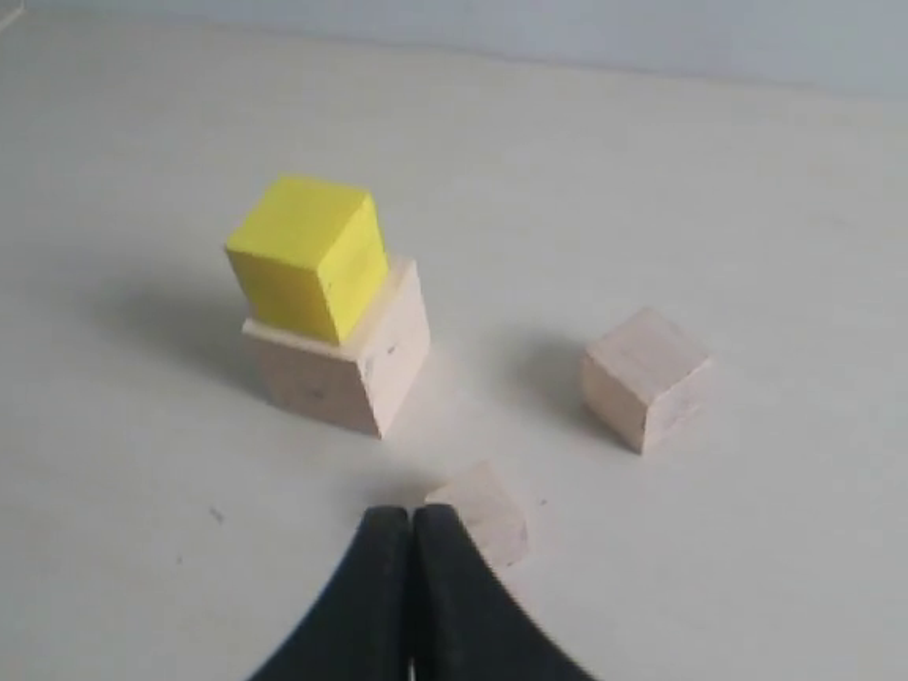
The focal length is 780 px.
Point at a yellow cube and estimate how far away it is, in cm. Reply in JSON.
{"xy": [306, 256], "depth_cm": 39.9}
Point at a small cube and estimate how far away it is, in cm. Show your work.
Position in the image: (647, 369)
Opposite edges: (602, 419), (684, 336)
Size in pixels = √((684 − 602)² + (419 − 336)²) = 117 px
Real size ≈ 6.8 cm
Depth = focal length × real size / size in pixels = 780 × 6.8 / 117 = 45.3 cm
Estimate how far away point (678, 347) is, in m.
0.43
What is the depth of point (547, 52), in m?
0.70
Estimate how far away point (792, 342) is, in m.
0.48
